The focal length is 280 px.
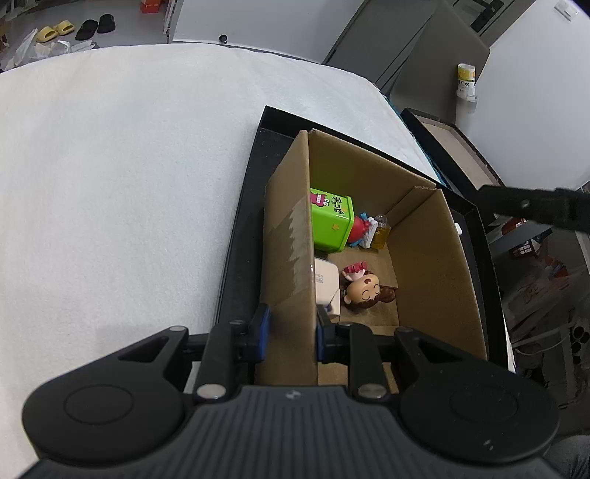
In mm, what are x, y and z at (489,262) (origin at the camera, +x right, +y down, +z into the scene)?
(339, 30, 385)

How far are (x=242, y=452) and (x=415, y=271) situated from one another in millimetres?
249

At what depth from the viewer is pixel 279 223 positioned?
0.182 meters

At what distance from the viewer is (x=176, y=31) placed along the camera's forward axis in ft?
3.205

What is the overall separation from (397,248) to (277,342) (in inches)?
7.58

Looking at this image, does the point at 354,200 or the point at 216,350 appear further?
the point at 354,200

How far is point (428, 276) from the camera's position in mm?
233

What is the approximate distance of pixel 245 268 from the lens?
230 mm

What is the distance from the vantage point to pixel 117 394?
0.050 meters

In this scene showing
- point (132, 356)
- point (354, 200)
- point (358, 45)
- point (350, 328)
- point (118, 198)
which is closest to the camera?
point (132, 356)

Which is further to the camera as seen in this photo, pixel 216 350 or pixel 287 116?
pixel 287 116

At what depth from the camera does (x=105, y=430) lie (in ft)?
0.124

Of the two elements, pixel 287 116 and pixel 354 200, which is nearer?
pixel 354 200

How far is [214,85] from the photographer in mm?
337

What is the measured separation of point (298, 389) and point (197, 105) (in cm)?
34.6

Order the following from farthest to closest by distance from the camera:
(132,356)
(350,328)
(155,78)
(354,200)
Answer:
1. (155,78)
2. (354,200)
3. (350,328)
4. (132,356)

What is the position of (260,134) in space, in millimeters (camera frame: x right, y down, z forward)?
(-41, -142, 332)

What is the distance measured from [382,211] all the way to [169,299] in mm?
218

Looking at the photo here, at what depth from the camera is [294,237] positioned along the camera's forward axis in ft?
0.510

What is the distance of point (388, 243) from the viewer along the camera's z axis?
298 mm

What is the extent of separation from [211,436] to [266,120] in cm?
35.3

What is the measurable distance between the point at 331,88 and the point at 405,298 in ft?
1.373

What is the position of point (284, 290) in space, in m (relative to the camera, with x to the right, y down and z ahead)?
(-0.005, 0.026, 0.152)
